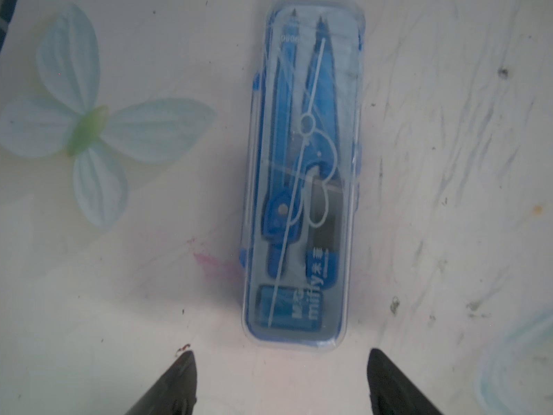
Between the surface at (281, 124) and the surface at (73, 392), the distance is 7in.
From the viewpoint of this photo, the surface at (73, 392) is 5in away.
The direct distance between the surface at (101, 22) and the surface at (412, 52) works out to 7in.
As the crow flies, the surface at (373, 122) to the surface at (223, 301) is 5in.
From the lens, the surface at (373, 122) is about 5in away.
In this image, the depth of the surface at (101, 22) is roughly 5in.
